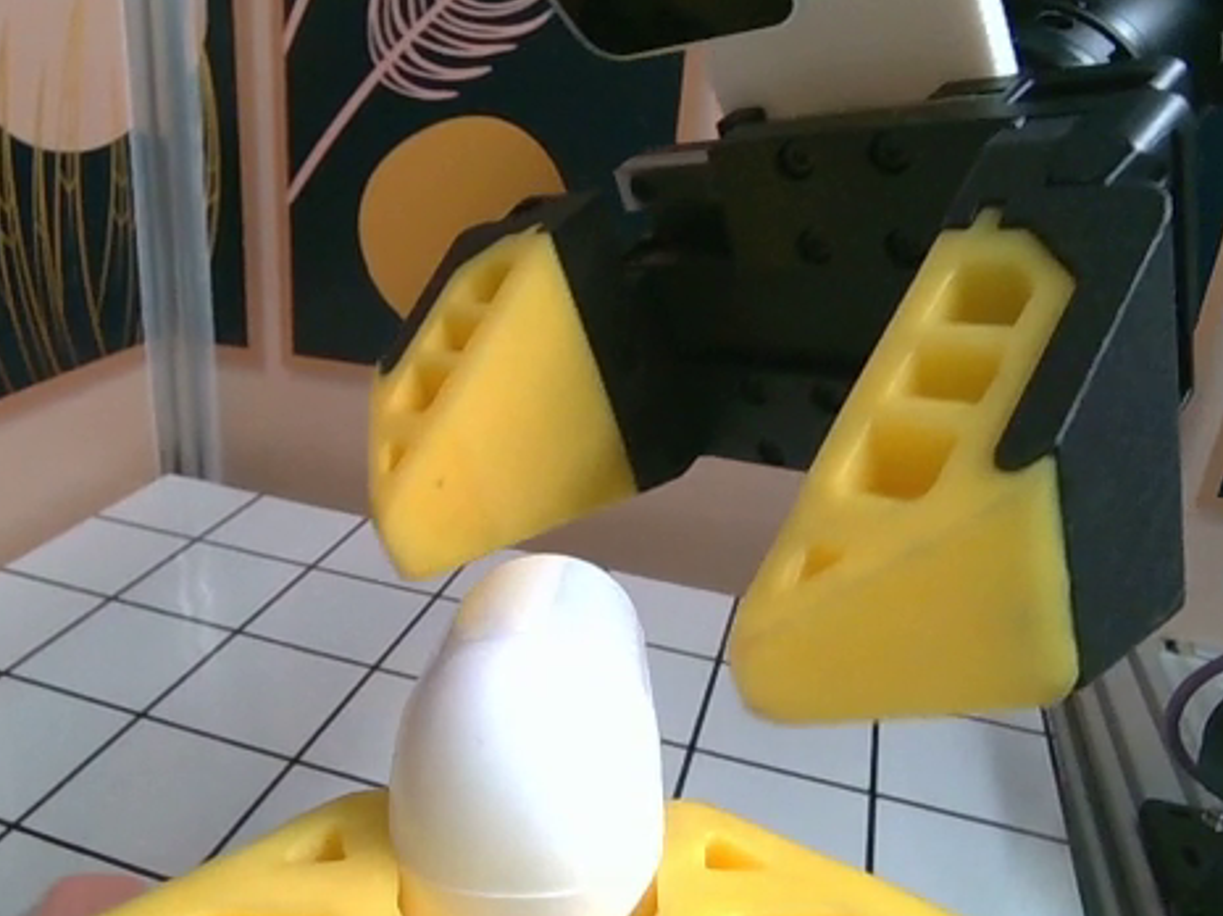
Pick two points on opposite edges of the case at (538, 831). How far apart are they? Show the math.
True size ≈ 2.0 cm
Endpoints: (390, 831), (664, 831)
Size in the image = 664 − 390 = 274 px
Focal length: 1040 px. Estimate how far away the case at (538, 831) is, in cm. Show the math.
Distance = focal length × true size / size in the image = 1040 × 2.0 / 274 = 7.6 cm
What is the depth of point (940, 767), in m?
0.592
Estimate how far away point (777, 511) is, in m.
0.801
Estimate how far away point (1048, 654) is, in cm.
11.6
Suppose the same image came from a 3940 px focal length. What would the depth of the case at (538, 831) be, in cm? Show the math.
Distance = focal length × true size / size in the image = 3940 × 2.0 / 274 = 28.8 cm
